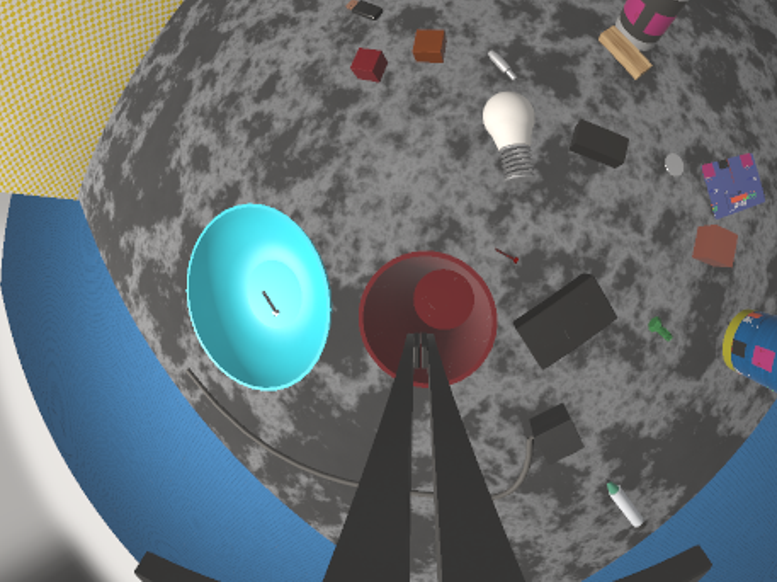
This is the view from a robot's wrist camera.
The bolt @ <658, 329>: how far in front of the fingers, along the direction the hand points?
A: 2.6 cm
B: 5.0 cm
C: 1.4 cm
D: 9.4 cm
D
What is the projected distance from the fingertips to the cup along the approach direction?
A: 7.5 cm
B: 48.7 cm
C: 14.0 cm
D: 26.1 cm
C
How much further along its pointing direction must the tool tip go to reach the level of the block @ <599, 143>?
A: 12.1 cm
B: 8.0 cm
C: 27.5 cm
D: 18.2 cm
A
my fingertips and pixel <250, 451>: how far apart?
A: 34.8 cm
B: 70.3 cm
A
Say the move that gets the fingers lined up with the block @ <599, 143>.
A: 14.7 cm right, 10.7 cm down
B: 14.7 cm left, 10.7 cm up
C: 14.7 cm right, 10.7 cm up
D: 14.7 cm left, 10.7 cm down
C
